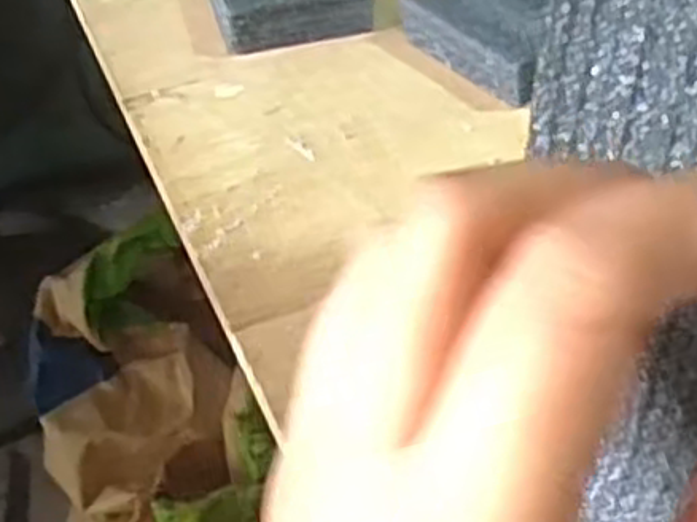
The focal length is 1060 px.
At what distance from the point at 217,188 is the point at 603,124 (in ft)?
0.862

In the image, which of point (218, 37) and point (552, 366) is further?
point (218, 37)

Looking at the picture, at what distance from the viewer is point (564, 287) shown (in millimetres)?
138

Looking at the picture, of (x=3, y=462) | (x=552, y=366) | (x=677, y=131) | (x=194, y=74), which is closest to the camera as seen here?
(x=552, y=366)

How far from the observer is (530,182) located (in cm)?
16.0

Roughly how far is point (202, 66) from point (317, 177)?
0.319ft

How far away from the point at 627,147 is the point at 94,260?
0.777 m

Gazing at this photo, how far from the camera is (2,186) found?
150.7 cm

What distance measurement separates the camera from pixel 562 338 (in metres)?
0.135

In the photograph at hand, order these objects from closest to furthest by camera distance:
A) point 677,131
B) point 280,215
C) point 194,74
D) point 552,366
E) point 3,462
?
point 552,366 < point 677,131 < point 280,215 < point 194,74 < point 3,462

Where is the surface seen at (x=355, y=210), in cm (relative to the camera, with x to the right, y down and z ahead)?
(0.3, -2.0, 42.9)

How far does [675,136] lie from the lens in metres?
0.195

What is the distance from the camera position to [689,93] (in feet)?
0.618

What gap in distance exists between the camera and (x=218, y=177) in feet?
1.473

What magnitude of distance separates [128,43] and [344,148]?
0.132 m

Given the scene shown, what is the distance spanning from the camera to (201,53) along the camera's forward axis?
50.6 centimetres

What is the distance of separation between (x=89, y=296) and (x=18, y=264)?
19.42 inches

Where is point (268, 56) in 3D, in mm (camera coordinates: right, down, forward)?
(-38, -97, 504)

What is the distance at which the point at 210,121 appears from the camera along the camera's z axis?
18.56 inches

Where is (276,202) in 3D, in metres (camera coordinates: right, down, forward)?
(-0.029, -0.024, 0.436)

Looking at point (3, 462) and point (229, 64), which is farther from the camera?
point (3, 462)

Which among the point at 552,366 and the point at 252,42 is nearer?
the point at 552,366
